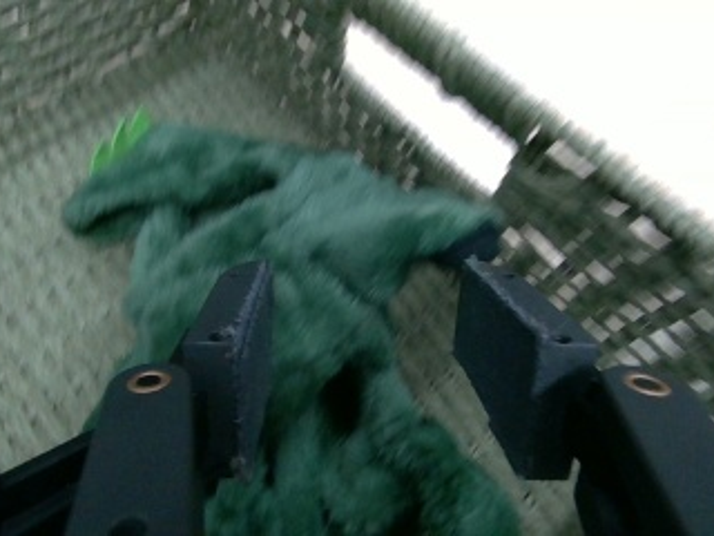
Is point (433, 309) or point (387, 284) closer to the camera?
point (387, 284)

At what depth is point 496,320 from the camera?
0.290ft

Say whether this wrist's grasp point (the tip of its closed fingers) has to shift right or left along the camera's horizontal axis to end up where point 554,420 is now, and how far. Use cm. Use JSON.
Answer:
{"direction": "right", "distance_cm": 2.9}

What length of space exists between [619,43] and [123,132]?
29.9 cm

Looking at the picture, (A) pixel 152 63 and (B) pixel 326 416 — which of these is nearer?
(B) pixel 326 416

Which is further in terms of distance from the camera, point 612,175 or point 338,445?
point 338,445

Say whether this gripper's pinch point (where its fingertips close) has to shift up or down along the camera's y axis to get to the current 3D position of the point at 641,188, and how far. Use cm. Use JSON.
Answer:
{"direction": "up", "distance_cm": 2.6}

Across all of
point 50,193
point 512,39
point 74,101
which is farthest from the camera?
point 512,39

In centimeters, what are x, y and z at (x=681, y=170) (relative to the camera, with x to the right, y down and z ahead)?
(17.2, -5.2, 26.9)

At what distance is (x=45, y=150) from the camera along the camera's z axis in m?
0.26

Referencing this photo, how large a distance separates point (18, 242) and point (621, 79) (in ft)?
1.14

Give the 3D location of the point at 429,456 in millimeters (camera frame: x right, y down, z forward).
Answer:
(23, 61, 157)

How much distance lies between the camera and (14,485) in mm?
57

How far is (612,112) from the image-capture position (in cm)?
28.4

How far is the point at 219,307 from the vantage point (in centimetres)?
8.4

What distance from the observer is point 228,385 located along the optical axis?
7.3cm

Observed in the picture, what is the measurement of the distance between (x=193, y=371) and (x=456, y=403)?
0.16m

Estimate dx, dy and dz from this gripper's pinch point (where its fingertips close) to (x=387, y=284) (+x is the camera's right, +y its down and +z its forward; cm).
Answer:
(0.8, -0.2, 5.1)

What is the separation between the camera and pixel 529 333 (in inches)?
3.04

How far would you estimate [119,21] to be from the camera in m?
0.27

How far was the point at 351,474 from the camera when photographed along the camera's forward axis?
164mm

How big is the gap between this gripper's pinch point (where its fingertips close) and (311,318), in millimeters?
52

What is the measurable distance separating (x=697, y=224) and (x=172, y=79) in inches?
10.68

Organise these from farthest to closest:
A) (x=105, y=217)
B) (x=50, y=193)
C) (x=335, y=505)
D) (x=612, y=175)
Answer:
(x=50, y=193), (x=105, y=217), (x=335, y=505), (x=612, y=175)

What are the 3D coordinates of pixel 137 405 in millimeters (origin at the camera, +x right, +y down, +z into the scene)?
(-29, 18, 62)

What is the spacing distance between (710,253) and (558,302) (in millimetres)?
62
